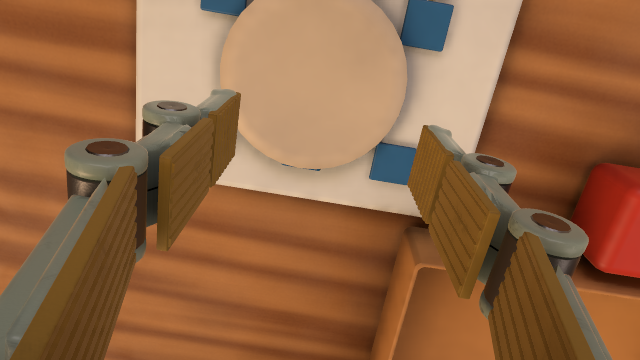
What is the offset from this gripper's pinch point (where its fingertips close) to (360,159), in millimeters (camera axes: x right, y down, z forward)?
(23, -2, 91)

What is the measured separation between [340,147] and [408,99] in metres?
0.051

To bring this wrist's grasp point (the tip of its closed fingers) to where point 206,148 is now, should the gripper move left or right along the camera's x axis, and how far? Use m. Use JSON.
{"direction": "left", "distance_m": 0.044}

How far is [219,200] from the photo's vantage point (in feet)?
1.045

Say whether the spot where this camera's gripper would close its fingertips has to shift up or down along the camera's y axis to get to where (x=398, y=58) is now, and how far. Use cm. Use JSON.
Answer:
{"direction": "up", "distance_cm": 5.8}

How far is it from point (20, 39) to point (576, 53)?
343 mm

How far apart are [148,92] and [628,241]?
0.303 meters

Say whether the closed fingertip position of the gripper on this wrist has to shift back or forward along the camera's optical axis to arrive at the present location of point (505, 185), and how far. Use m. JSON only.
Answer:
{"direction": "back", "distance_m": 0.031}

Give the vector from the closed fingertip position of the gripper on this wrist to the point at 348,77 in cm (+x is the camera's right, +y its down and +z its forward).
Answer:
(1.4, -4.8, 6.0)

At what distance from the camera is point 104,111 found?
0.971ft

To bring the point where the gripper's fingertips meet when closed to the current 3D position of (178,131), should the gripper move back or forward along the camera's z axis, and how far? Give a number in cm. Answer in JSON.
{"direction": "back", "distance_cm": 5.1}

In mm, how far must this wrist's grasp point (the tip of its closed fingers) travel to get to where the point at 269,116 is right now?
82

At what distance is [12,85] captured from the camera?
11.46 inches

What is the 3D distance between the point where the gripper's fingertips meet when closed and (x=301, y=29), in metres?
0.090

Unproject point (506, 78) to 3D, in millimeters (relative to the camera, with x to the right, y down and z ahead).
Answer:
(116, -63, 280)

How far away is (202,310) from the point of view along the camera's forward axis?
356mm

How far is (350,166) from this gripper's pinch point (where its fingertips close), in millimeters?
95

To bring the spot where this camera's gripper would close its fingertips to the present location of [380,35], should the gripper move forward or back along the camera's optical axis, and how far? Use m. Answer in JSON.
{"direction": "forward", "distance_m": 0.050}

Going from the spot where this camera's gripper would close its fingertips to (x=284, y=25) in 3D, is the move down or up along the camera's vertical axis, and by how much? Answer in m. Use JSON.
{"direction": "up", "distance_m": 0.075}

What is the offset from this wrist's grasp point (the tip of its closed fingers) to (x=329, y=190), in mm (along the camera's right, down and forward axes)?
(3, 18, 100)
